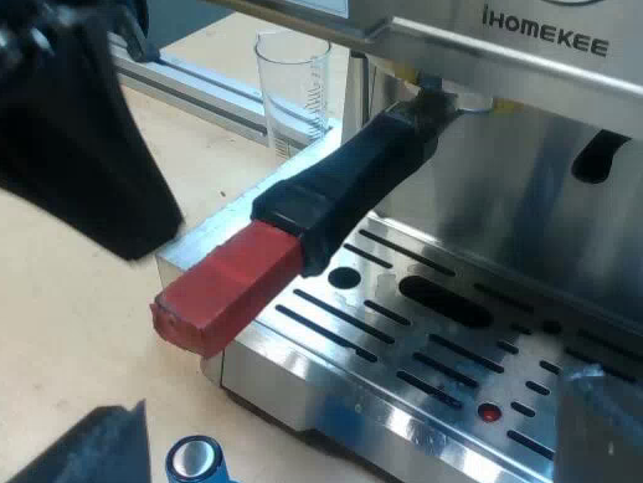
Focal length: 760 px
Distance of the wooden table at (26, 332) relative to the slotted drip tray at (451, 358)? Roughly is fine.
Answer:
27 centimeters
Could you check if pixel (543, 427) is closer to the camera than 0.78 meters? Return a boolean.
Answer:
true
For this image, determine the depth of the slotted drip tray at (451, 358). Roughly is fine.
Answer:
38 centimeters
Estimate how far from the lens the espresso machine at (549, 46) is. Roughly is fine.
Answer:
22 centimeters
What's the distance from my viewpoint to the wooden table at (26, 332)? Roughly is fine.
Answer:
48 centimeters
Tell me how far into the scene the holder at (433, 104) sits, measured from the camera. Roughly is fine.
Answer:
30 centimeters
